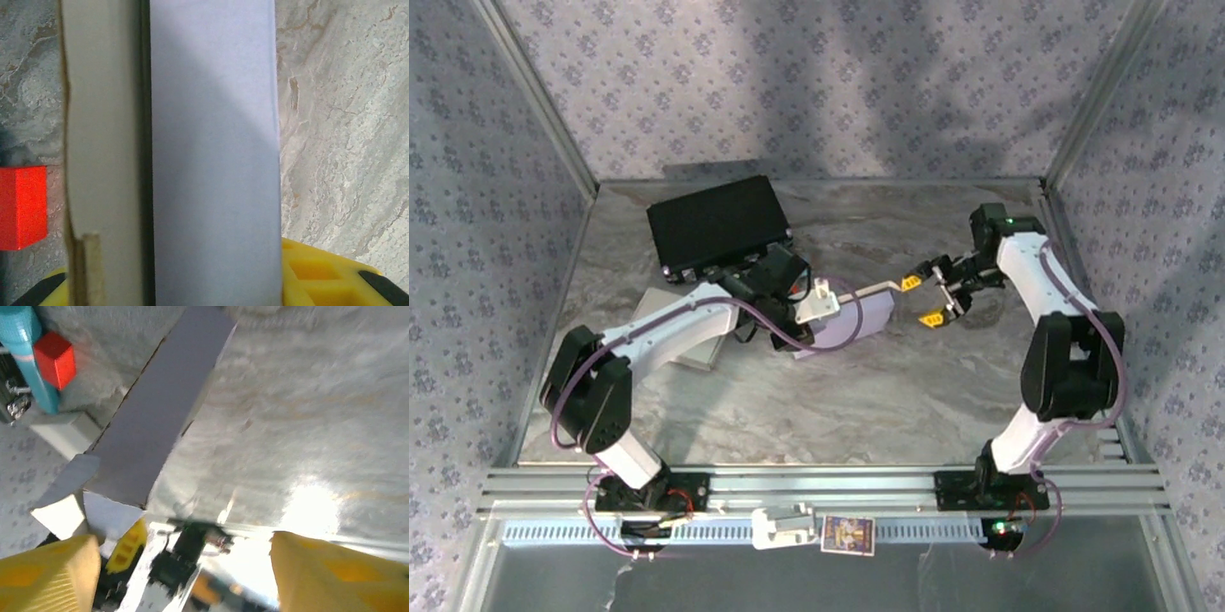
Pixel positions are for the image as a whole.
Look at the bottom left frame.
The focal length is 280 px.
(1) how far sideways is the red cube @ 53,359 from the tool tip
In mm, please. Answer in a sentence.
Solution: The arm's lateral step to align the jaws with the red cube @ 53,359 is 136 millimetres left.
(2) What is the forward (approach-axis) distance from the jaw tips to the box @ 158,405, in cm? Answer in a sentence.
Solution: The gripper's remaining advance to be level with the box @ 158,405 is 6.5 centimetres.
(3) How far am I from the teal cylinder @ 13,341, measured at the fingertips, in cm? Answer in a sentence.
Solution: Distance from the claw tips to the teal cylinder @ 13,341 is estimated at 28.8 centimetres.
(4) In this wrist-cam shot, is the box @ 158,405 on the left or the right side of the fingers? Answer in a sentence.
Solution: To bring the tool in line with the box @ 158,405, nudge it left.
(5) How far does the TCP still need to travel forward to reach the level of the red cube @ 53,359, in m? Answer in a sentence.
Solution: Looking down the gripper's axis, the fingertips are behind the red cube @ 53,359 by 0.236 metres.
